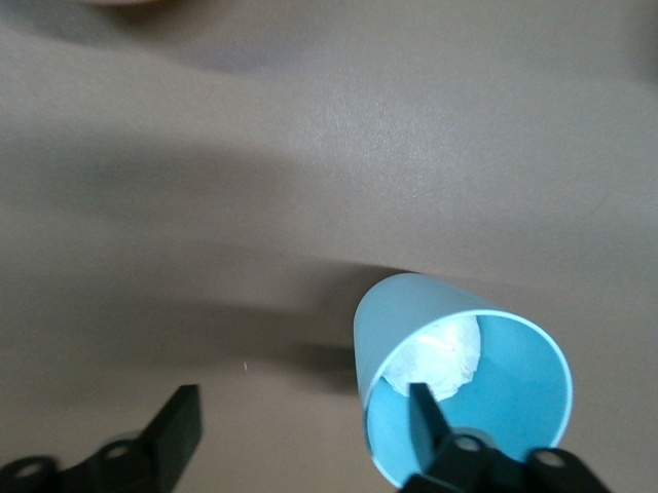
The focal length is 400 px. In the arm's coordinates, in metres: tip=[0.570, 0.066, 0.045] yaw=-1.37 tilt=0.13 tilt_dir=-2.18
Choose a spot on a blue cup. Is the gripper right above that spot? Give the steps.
Blue cup: at (517, 400)
Spot straight below the gripper: (302, 343)
Offset right in the picture ≈ 0.089 m
Offset up in the picture ≈ -0.006 m
Picture right, in the arm's axes = (cos(yaw), sin(yaw)) = (cos(-1.37), sin(-1.37)) = (0.199, -0.980)
Picture up, in the arm's axes = (-sin(yaw), cos(yaw)) = (0.980, 0.199)
Move = offset right * picture right + offset up * picture up = 0.089 * (0.199, -0.980) + (-0.006) * (0.980, 0.199) = (0.012, -0.088) m
Goal = tip + move = (0.570, 0.066) + (0.012, -0.088) = (0.582, -0.022) m
Distance to move = sqrt(0.012^2 + (-0.088)^2) = 0.089 m
Lined up (within 0.02 m)? 0.089 >= 0.02, so no
